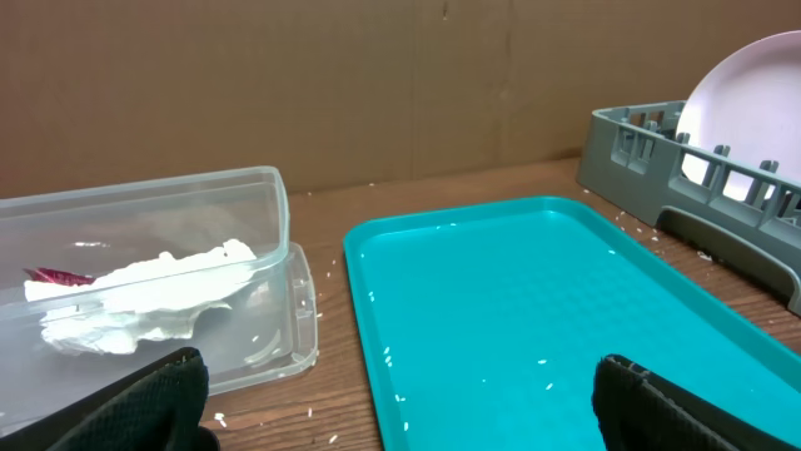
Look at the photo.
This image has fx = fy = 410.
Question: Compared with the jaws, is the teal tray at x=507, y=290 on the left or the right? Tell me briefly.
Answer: Right!

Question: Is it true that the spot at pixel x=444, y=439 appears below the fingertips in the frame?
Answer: Yes.

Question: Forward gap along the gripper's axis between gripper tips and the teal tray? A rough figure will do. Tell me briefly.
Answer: 25cm along the approach axis.

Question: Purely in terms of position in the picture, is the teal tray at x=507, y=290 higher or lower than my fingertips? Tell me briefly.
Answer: The teal tray at x=507, y=290 is higher in the picture.

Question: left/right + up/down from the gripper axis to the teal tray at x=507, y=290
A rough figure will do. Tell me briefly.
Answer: Move 10cm right and 15cm down.

